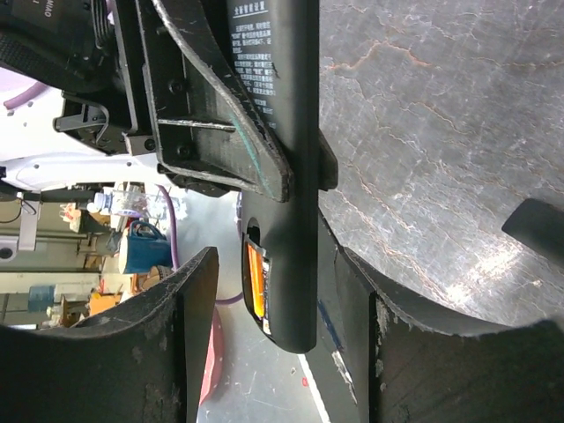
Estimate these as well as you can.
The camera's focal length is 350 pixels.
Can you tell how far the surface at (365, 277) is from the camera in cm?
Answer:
Roughly 10.6 cm.
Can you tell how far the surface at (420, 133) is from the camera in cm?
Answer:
Roughly 30.2 cm.
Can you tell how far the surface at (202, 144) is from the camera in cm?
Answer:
Roughly 16.0 cm.
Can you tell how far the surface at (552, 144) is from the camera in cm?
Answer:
Roughly 22.0 cm.
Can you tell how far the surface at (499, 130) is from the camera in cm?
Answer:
Roughly 24.7 cm.
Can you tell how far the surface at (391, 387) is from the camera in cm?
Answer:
Roughly 7.6 cm.
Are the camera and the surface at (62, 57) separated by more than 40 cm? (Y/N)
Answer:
N.
